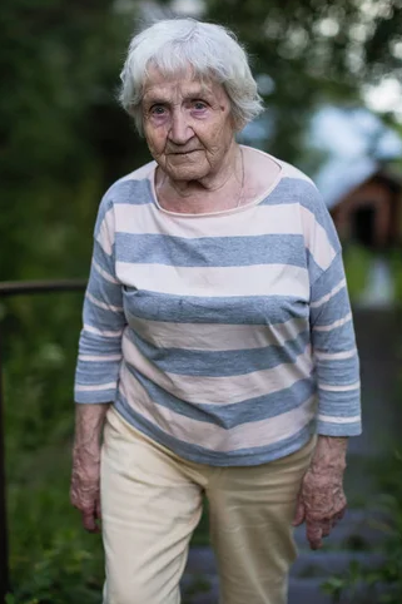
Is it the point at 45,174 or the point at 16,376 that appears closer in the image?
the point at 16,376

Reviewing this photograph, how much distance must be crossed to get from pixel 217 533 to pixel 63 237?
8083 mm

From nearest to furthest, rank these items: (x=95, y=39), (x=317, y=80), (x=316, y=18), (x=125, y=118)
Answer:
(x=316, y=18)
(x=317, y=80)
(x=95, y=39)
(x=125, y=118)

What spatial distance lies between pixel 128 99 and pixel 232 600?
1.25 m

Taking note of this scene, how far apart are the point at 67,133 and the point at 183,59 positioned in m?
9.69

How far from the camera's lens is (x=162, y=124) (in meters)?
2.07

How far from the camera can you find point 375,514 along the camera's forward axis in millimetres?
4030

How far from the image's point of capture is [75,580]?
291cm

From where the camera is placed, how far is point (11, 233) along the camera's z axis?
7.86 metres

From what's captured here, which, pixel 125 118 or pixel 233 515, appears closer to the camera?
pixel 233 515

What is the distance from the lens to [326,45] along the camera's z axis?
3.89 m

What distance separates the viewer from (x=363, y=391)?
246 inches

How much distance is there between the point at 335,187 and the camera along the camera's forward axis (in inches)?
288

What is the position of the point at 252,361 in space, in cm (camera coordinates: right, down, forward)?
(11, 13, 207)

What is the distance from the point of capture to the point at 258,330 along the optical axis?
203 centimetres

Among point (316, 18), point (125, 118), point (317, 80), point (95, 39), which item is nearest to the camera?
point (316, 18)

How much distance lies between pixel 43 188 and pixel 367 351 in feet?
15.8

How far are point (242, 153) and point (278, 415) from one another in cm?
63

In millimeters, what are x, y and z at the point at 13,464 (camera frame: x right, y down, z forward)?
(-888, 766, 4348)

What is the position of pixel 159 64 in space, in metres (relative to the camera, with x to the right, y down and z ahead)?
(-0.09, -0.52, 2.03)

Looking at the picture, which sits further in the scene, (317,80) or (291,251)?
(317,80)

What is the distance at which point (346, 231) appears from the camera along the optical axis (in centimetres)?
981

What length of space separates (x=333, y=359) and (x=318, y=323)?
9 cm
